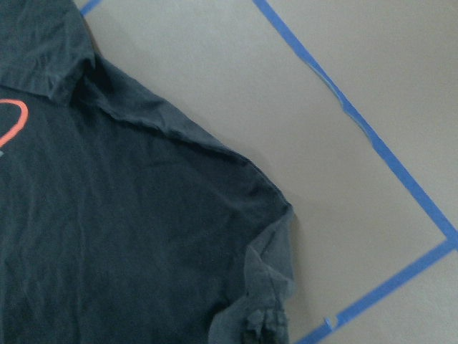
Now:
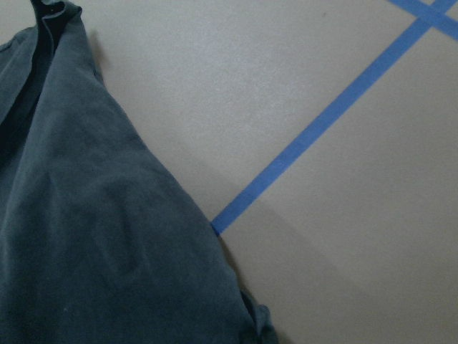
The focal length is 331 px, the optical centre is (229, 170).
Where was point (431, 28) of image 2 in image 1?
out of view
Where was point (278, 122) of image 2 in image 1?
out of view
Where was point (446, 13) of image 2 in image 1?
out of view
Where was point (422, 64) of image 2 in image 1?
out of view
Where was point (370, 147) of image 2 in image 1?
out of view
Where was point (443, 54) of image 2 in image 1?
out of view
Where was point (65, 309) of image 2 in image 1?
out of view
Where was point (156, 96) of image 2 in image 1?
out of view
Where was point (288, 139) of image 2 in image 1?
out of view
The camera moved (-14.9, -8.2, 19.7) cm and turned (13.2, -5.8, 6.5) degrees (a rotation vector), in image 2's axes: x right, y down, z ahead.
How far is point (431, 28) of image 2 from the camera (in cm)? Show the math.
In image 1: out of view, so can't triangulate
Depth by eye ~ 19.7 cm
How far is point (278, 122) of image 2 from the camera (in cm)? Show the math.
In image 1: out of view, so can't triangulate
Depth by eye ~ 21.1 cm
